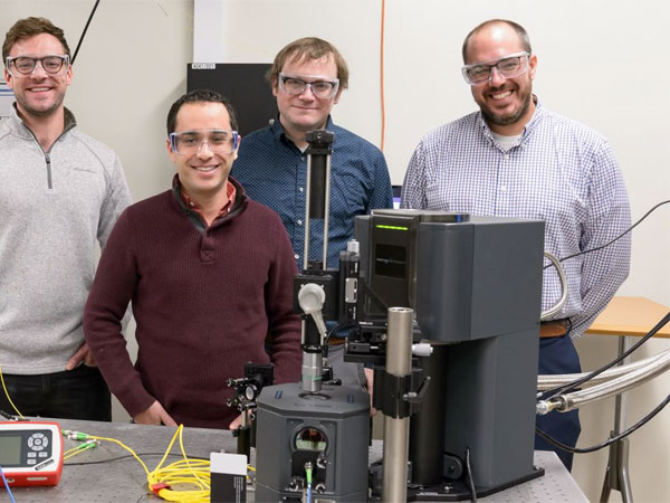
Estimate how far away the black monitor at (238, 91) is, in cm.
323.6
